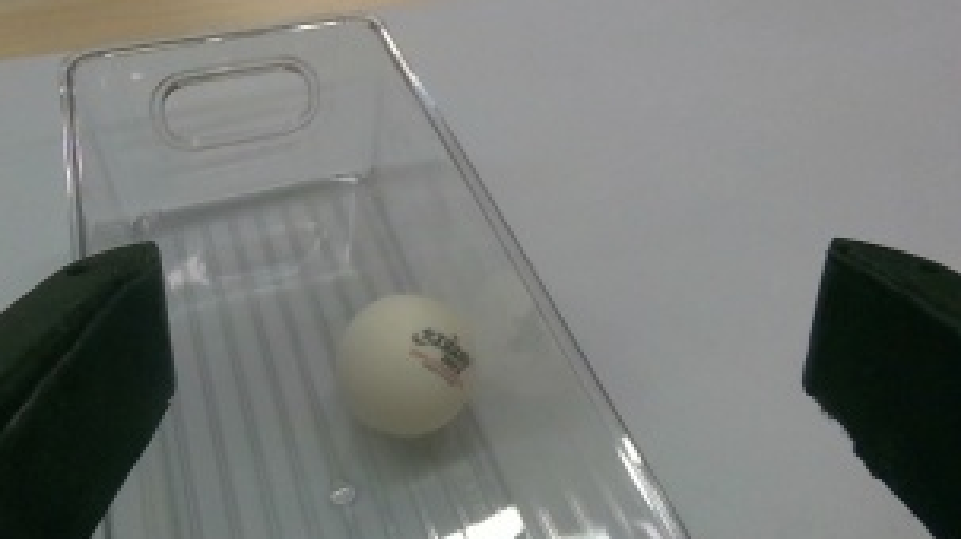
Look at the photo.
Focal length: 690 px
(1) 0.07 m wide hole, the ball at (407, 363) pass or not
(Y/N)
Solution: Y
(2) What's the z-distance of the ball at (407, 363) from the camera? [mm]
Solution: 184 mm
